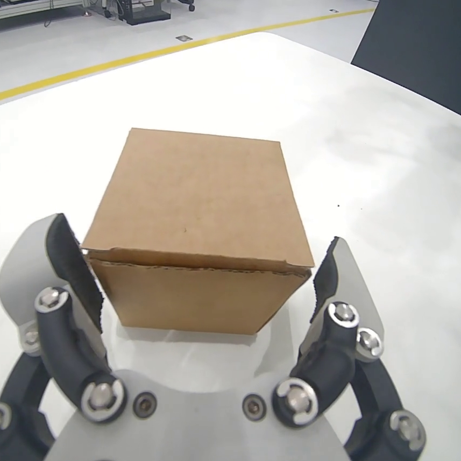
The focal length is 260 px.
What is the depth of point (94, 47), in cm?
202.0
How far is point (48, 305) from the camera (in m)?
0.076
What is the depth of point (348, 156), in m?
0.274
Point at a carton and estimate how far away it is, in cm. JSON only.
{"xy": [197, 230], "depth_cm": 9.7}
